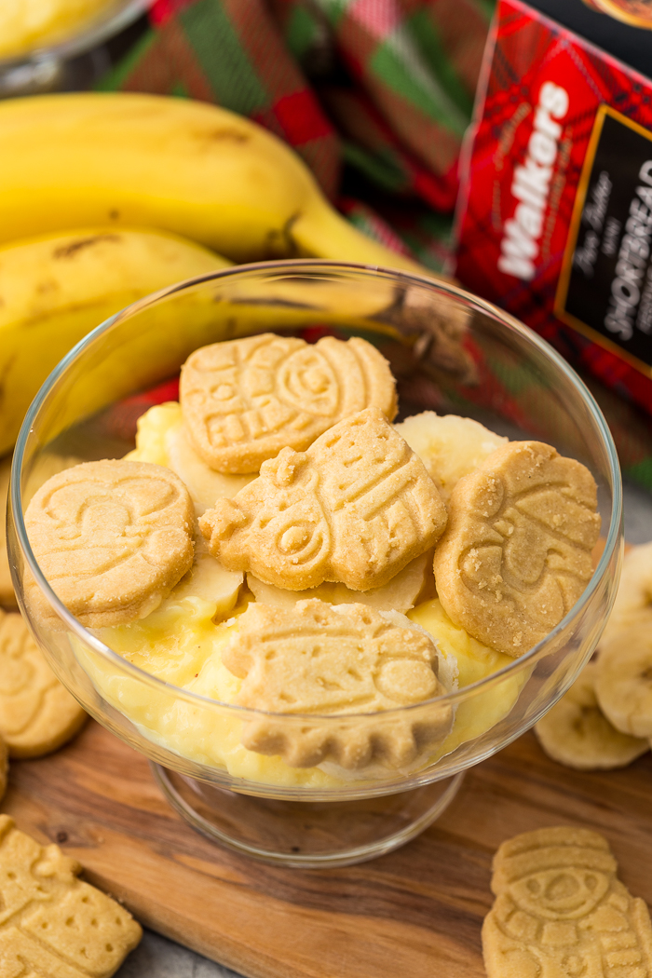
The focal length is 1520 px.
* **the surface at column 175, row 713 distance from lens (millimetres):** 257
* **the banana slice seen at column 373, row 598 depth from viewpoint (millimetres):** 265
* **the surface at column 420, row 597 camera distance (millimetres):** 270
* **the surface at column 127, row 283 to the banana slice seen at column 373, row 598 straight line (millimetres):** 114
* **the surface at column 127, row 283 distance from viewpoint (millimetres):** 342
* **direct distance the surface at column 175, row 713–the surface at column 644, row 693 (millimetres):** 99
